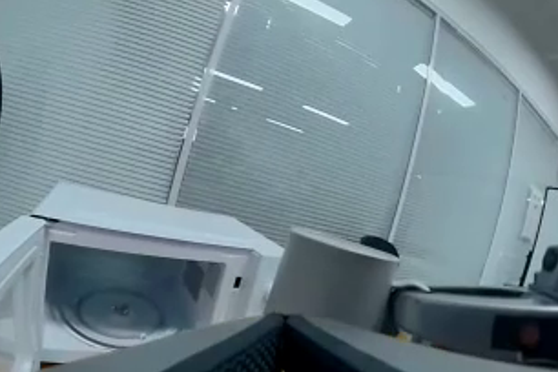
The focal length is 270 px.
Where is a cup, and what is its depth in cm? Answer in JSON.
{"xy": [334, 276], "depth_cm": 15.4}
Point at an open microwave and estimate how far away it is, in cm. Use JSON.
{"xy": [139, 287], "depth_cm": 58.3}
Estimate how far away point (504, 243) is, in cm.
183.5
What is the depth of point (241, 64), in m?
1.06
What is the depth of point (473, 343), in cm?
12.4
